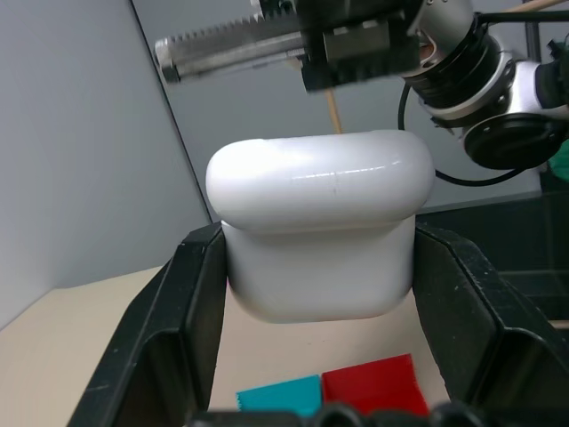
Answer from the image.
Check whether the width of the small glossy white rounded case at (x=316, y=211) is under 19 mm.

no

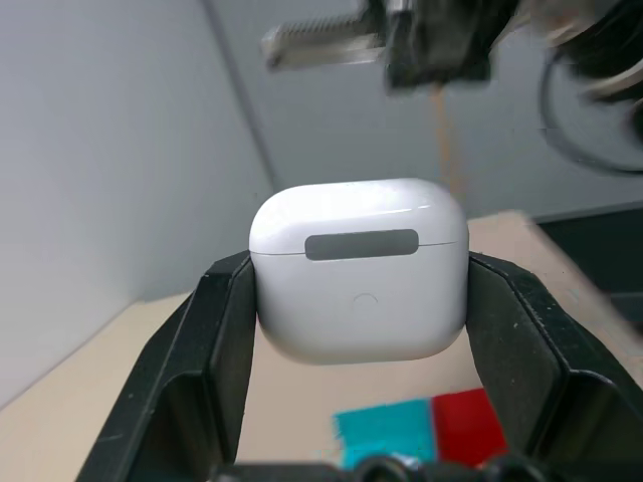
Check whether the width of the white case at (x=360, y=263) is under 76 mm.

yes

